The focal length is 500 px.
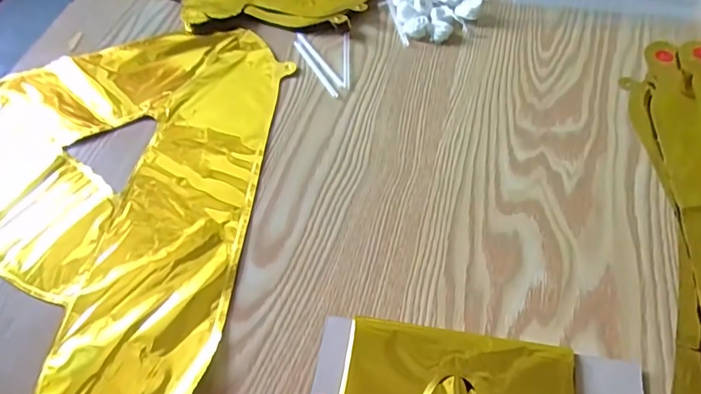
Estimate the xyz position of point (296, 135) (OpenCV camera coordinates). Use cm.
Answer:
(-4.5, -5.1, 41.9)

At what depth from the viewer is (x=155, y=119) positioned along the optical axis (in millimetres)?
432

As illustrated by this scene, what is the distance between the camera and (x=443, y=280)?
13.41 inches

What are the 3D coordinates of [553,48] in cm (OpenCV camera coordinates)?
(19.3, -14.1, 47.2)

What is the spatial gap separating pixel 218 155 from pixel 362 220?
134mm

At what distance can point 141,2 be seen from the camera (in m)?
0.531

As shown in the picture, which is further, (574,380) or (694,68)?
(694,68)

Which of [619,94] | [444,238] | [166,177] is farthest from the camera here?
[619,94]

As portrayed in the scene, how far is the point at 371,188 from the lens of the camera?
1.267 ft

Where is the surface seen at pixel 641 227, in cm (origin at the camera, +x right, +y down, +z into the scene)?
(21.1, 2.2, 36.0)

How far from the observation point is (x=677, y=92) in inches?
16.88

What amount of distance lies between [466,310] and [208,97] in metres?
0.288

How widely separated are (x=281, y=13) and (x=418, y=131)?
0.205 m

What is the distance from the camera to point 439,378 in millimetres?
294

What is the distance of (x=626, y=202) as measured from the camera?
372 mm

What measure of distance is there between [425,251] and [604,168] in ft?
0.532

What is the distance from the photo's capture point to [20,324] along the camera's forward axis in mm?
329

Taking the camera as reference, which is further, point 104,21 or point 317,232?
point 104,21

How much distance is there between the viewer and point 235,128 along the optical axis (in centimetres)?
42.4

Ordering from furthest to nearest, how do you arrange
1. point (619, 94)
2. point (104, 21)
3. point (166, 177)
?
point (104, 21)
point (619, 94)
point (166, 177)

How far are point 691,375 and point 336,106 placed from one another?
31.9 centimetres

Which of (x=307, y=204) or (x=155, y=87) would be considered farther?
(x=155, y=87)

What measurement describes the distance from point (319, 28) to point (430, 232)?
25.0 centimetres
